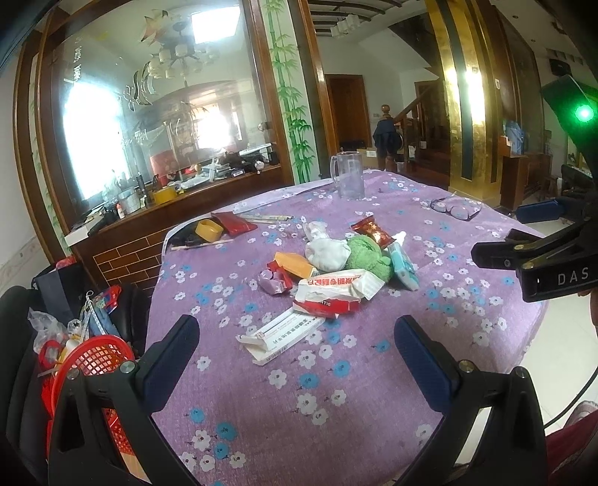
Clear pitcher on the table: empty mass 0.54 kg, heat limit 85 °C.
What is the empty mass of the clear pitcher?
0.54 kg
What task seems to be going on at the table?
Probably clearing up the items piled on it
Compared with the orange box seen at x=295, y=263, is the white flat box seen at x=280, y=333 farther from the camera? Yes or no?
no
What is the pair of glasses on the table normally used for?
Glasses are worn over the eyes, usually to help a person see more clearly.
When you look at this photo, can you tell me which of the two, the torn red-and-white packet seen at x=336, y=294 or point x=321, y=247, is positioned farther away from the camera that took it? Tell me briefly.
point x=321, y=247
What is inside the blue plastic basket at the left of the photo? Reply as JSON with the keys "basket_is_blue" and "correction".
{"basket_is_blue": false, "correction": "The plastic basket at the left is red, not blue."}
